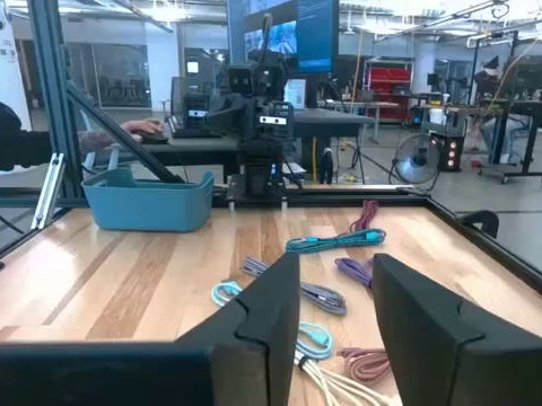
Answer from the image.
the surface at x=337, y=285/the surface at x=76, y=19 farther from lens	The surface at x=76, y=19
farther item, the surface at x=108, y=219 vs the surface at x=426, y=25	The surface at x=426, y=25
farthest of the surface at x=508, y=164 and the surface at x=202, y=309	The surface at x=508, y=164
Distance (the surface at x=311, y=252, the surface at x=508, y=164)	426.9 cm
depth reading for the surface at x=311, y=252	56.8 cm
